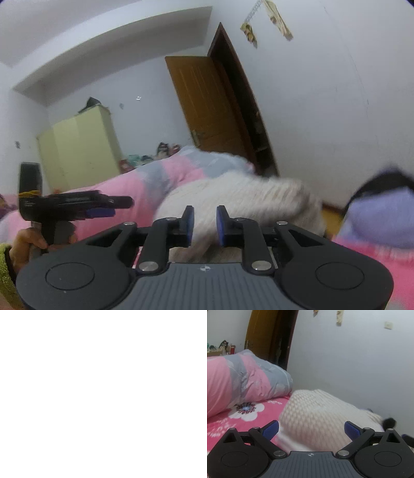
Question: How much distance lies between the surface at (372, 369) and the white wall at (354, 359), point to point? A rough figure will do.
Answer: 24 centimetres

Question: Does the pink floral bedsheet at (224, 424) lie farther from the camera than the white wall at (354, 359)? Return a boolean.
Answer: false

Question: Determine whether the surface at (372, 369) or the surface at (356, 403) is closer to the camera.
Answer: the surface at (372, 369)

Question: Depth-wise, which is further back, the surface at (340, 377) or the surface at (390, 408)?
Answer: the surface at (340, 377)

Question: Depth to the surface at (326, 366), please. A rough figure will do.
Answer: 138 centimetres

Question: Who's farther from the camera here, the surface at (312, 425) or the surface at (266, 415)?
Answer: the surface at (266, 415)

